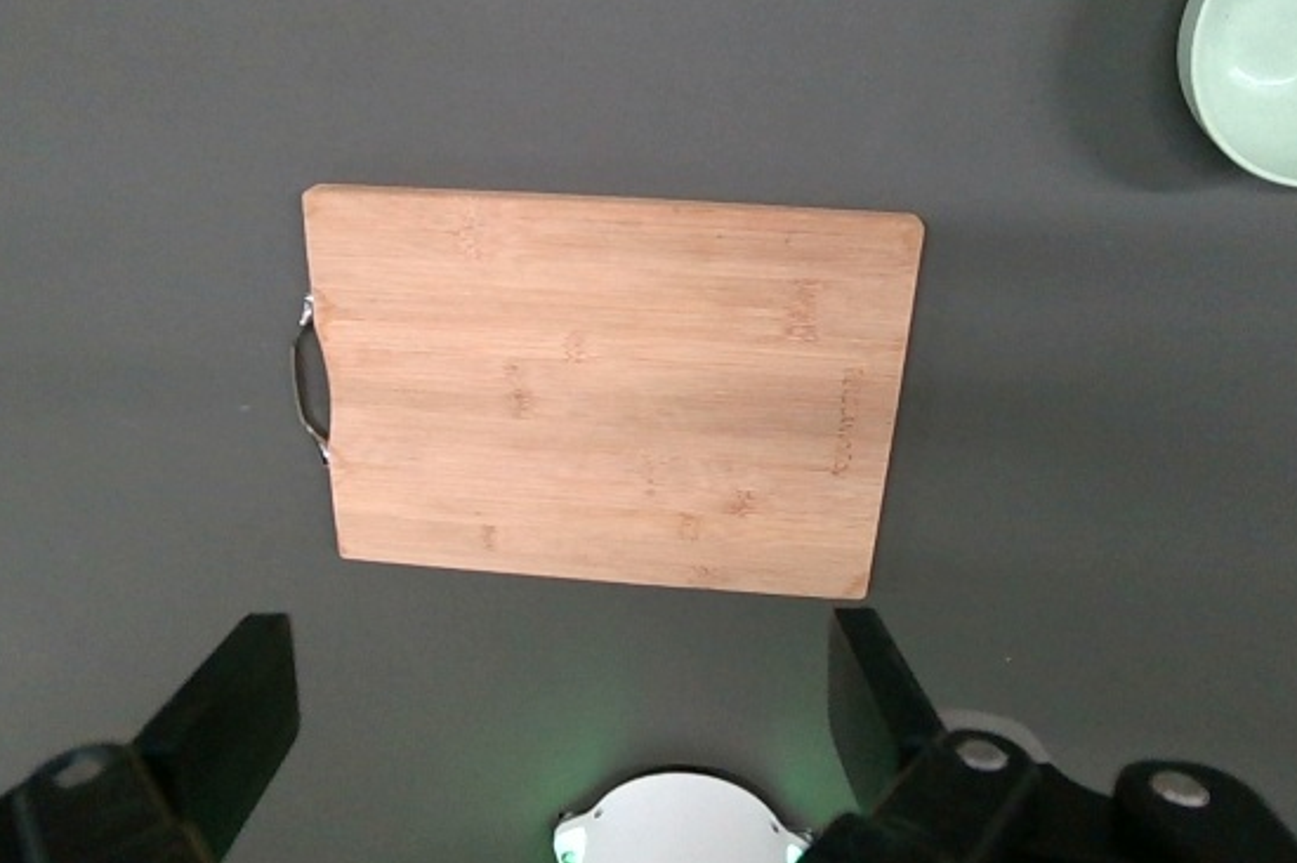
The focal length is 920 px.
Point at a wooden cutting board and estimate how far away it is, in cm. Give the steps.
Position in the image: (602, 390)
Edges: (328, 374), (895, 407)
Apparent size = √((895 - 328)² + (407 - 374)²) = 568 px
Physical size ≈ 32.5 cm
Distance from the camera = focal length · physical size / apparent size = 920 · 32.5 / 568 = 52.6 cm
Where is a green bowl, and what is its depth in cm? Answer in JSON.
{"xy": [1272, 53], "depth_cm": 43.5}
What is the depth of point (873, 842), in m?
0.084
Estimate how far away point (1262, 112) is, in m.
0.435
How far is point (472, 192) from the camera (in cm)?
49.3
